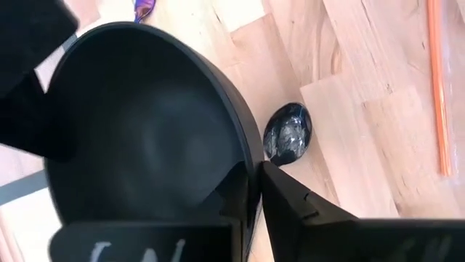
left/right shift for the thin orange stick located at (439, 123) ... right: 17.2 centimetres
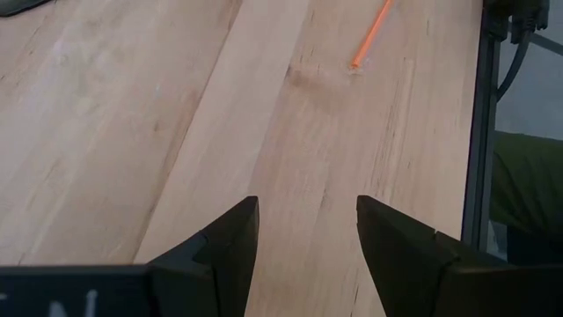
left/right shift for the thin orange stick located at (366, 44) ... right: 5.3 centimetres
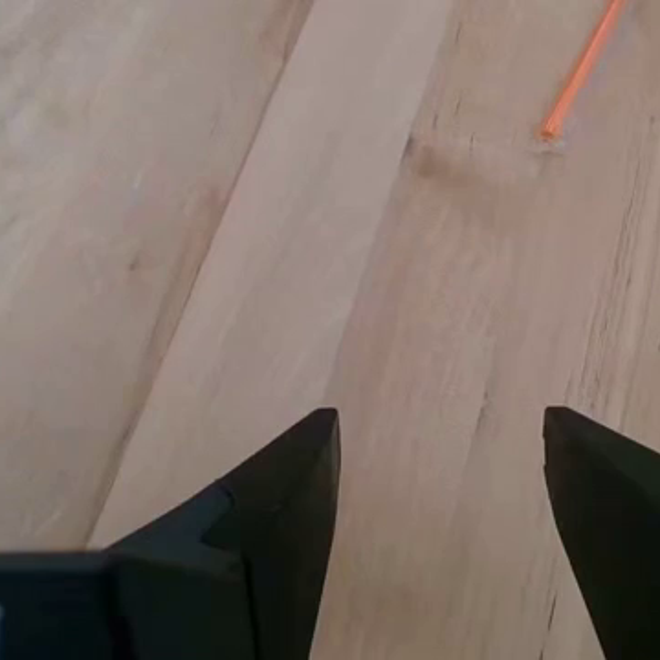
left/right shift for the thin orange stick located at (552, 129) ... right: 4.7 centimetres
